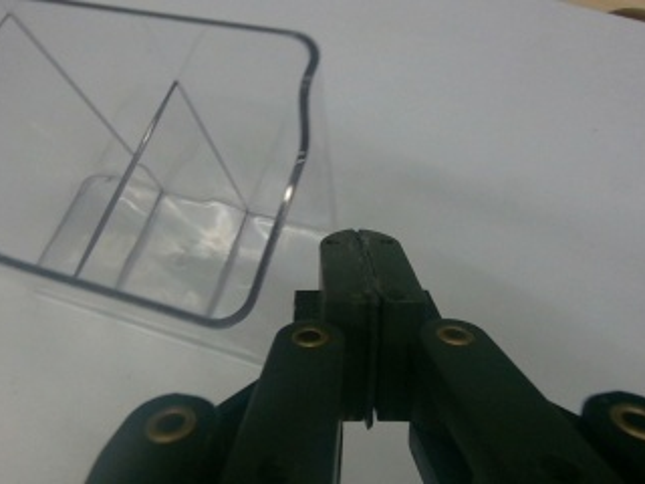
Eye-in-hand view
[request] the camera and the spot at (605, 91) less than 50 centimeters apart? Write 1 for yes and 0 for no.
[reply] 1
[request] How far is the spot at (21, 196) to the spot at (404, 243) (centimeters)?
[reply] 18.1 centimeters
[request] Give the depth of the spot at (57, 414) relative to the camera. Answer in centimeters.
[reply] 16.5 centimeters
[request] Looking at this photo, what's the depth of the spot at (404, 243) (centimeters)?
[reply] 17.8 centimeters
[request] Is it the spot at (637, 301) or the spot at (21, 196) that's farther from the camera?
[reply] The spot at (21, 196)
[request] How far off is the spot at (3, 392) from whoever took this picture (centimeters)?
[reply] 17.1 centimeters
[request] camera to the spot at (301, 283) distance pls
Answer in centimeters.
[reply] 17.6 centimeters
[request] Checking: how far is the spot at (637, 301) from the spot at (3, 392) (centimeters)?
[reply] 24.5 centimeters
